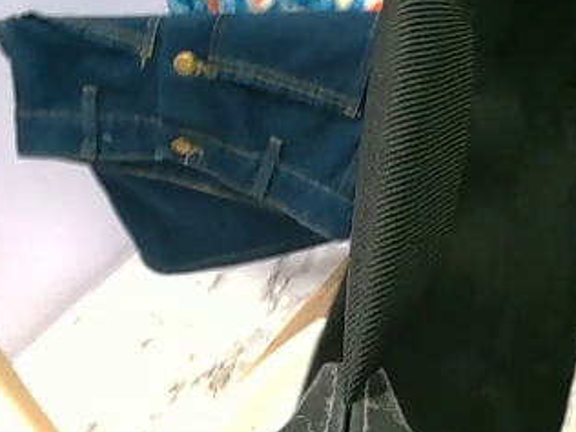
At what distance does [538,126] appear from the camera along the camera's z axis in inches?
7.71

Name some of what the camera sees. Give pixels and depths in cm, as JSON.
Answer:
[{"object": "dark blue denim garment", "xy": [201, 135], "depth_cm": 65.3}]

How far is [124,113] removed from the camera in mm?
664

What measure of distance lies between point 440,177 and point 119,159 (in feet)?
1.893

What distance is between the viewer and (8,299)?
90.4 cm

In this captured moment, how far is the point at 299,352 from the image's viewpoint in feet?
2.063

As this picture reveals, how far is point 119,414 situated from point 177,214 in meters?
0.241

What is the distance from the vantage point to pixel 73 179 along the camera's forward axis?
0.952 meters

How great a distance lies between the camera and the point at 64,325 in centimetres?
95.3

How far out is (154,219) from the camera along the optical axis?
0.780 metres

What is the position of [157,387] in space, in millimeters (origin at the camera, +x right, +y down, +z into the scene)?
(-149, 198, 833)

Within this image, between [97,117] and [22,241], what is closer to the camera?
[97,117]

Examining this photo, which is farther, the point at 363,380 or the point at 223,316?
the point at 223,316

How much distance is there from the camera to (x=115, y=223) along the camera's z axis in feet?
3.345

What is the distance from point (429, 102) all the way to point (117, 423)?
74.3 centimetres

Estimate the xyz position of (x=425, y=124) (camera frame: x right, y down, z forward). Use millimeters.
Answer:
(26, -17, 135)

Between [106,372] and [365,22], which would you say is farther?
[106,372]

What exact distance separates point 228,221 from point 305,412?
648mm
